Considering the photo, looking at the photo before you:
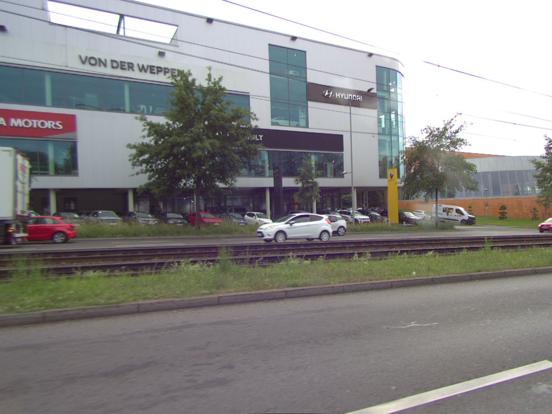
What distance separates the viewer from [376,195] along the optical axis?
70635 millimetres

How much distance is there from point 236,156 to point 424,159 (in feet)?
65.9

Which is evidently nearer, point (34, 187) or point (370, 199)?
point (34, 187)

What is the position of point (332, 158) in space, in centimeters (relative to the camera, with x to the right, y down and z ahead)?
(897, -736, 5325)

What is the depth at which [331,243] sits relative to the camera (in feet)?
45.0

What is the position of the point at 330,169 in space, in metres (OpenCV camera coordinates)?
(8.31, -5.53, 51.36)

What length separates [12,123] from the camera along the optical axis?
28465 mm

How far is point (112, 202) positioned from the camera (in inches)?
1728

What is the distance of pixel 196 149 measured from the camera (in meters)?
21.1

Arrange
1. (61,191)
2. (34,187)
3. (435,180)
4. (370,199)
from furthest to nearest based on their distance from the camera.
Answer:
1. (370,199)
2. (61,191)
3. (435,180)
4. (34,187)

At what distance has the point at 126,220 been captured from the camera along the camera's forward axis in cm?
2399

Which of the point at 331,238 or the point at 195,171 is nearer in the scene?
the point at 331,238

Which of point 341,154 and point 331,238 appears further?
point 341,154

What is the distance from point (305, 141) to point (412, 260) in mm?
32349

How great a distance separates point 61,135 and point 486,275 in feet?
108

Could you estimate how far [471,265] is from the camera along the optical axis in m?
7.83

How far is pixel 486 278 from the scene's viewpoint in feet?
23.1

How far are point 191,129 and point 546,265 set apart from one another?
19621 millimetres

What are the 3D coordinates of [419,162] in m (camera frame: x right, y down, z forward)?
(14.46, -4.32, 33.54)

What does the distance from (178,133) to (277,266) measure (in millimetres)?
19354

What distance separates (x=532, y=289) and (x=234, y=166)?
21.0 meters

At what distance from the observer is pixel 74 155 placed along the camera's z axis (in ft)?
99.5

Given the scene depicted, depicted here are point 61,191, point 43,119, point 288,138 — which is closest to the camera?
point 43,119
